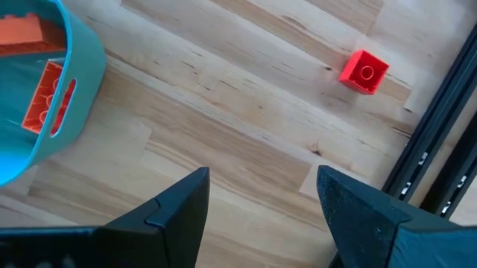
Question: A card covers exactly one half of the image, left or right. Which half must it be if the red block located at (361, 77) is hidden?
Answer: Right.

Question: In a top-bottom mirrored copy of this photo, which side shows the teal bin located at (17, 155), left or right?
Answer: Left.

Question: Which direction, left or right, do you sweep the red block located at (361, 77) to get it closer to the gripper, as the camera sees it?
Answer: Left.

